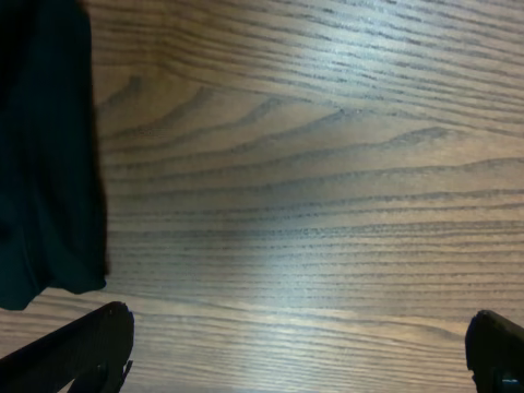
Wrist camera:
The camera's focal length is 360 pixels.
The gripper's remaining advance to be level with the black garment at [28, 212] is 62 millimeters.
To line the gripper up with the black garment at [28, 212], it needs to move 117 millimeters to the left.
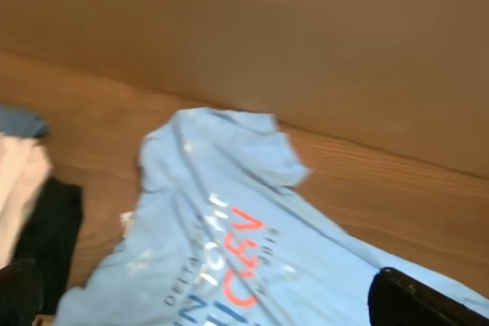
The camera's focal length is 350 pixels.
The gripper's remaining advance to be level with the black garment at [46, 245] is 277 millimeters.
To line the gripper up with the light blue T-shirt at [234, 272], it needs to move 39 millimeters to the right.
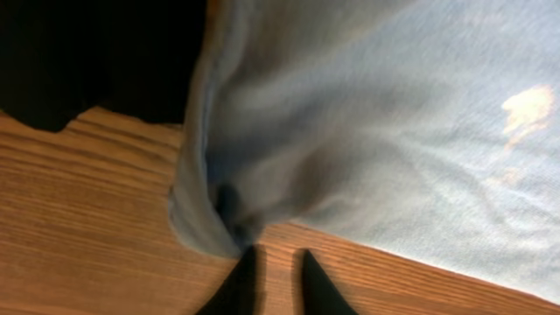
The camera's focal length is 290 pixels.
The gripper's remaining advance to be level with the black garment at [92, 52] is 6 millimeters.
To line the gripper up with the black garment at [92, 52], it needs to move 48 millimeters to the left.
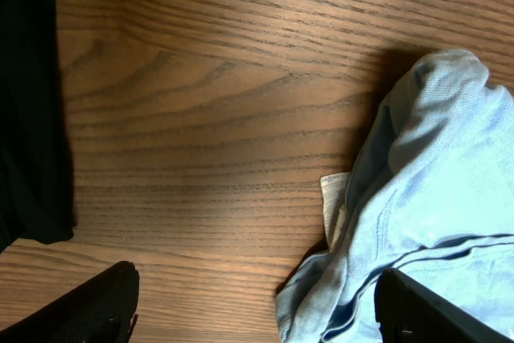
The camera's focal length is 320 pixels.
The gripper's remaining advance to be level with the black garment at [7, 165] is 61 millimeters.
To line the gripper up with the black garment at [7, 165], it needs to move 116 millimeters to the left.
